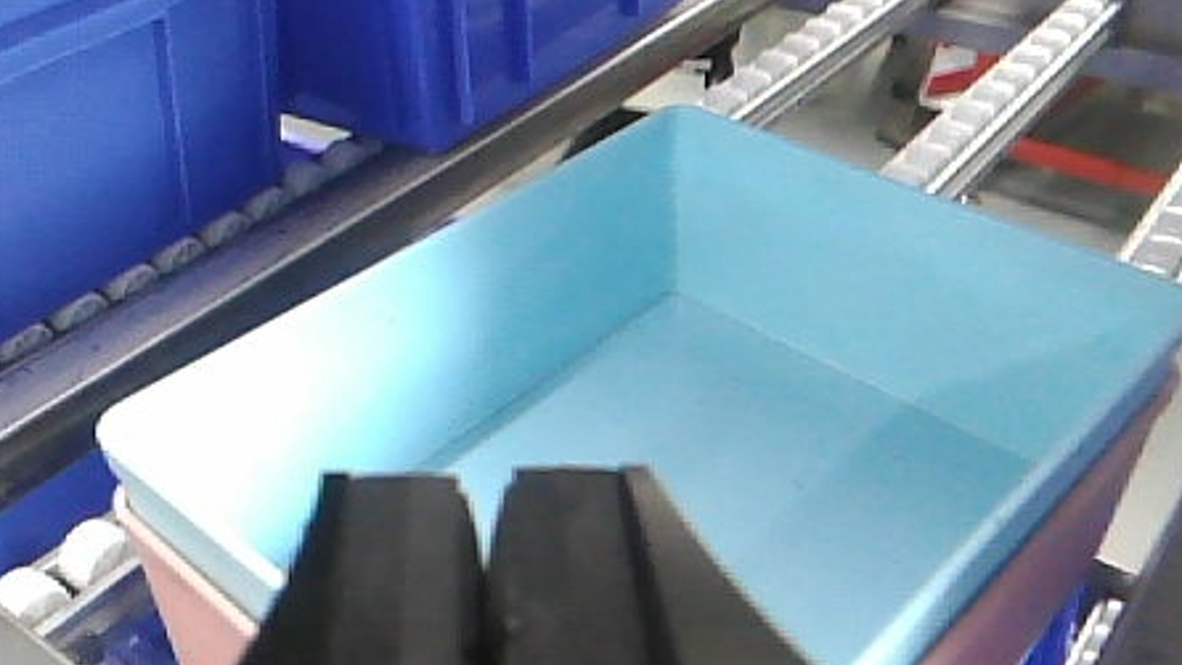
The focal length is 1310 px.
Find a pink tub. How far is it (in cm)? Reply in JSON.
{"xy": [194, 594], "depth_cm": 44.8}
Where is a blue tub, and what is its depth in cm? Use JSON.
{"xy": [759, 327], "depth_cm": 65.4}
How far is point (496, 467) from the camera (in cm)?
59.6
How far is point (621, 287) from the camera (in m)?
0.66
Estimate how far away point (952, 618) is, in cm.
38.9
